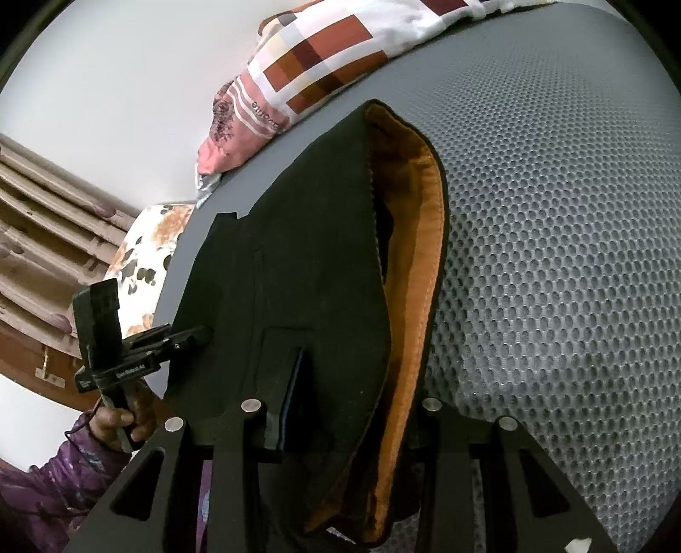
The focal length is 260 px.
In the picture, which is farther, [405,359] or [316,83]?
[316,83]

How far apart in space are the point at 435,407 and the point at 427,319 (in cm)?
3.0

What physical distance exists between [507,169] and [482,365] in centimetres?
10.8

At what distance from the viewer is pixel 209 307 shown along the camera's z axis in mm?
254

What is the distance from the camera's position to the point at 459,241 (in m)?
0.126

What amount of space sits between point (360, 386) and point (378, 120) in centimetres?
10.3

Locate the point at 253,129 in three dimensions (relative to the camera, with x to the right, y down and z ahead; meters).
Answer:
(-0.149, -0.280, 0.385)

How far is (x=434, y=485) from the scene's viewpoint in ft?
0.149

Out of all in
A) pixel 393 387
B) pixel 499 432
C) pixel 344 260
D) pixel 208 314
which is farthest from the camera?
pixel 208 314

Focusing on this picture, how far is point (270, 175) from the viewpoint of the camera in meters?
0.348

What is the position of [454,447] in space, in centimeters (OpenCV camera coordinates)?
(3.1, 4.3, 5.6)

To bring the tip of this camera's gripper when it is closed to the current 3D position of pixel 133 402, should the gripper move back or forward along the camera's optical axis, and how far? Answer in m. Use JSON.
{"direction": "forward", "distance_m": 0.078}

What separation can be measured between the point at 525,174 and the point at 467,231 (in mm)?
52

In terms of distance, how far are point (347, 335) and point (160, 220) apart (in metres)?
0.980

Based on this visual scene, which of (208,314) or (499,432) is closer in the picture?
(499,432)

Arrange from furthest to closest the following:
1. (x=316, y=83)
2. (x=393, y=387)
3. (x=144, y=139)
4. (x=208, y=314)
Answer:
(x=144, y=139)
(x=316, y=83)
(x=208, y=314)
(x=393, y=387)

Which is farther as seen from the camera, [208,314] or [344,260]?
[208,314]

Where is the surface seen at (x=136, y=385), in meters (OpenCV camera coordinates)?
(-0.227, 0.109, 0.216)

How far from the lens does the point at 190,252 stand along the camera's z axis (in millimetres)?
522

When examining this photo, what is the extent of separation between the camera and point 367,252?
3.73 inches

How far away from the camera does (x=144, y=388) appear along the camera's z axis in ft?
0.740

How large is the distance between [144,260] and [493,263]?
0.933m

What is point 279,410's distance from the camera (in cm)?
7.7

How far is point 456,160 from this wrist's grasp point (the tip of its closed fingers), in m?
0.141

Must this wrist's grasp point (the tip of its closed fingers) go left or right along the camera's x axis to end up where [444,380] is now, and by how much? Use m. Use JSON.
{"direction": "right", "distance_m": 0.047}

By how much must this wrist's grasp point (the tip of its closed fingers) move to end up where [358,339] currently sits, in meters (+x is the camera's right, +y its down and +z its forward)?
(0.006, -0.018, -0.034)

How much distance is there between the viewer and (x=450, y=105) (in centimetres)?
16.3
